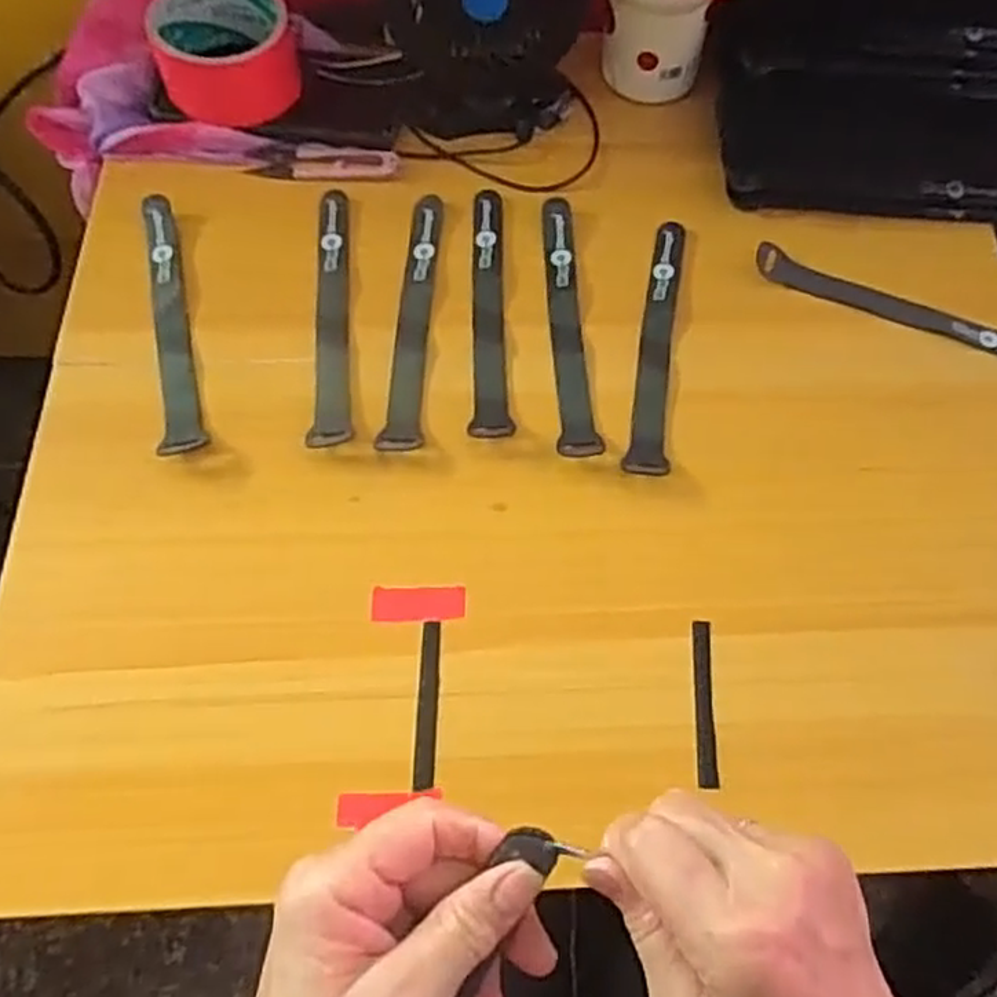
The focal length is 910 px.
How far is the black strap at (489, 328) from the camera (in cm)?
55.7
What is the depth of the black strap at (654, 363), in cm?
55.0
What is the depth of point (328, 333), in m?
0.55
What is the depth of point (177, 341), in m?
0.54
